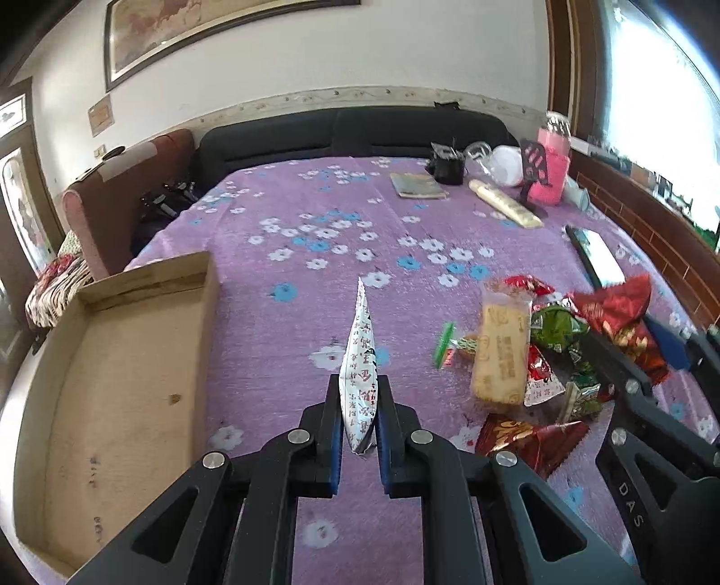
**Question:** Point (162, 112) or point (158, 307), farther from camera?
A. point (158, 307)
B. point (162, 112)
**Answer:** B. point (162, 112)

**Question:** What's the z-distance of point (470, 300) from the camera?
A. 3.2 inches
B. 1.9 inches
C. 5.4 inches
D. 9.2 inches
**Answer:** D. 9.2 inches

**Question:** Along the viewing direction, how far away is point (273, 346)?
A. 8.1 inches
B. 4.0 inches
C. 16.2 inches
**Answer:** A. 8.1 inches

